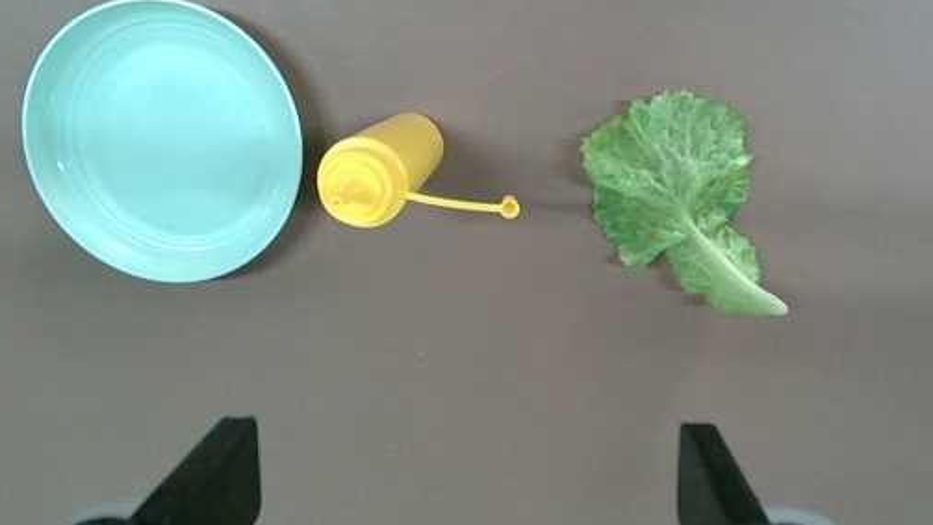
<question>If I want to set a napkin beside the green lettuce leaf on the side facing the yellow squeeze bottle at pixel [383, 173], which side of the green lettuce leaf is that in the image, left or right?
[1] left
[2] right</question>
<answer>[1] left</answer>
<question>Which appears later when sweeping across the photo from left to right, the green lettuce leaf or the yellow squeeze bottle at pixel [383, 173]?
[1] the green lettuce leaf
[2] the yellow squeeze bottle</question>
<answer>[1] the green lettuce leaf</answer>
